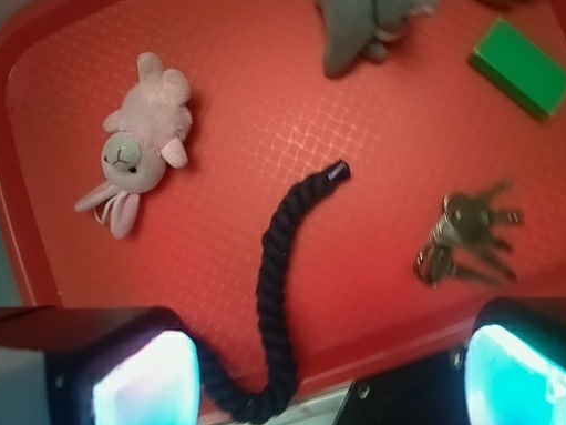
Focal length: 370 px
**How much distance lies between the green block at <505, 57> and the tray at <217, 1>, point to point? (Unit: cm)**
About 19.2 centimetres, straight-line.

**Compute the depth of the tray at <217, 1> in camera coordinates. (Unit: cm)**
Its depth is about 24.3 centimetres.

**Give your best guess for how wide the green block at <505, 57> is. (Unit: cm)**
3.4 centimetres, roughly.

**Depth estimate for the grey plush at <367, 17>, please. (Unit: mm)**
About 207 millimetres from the camera.

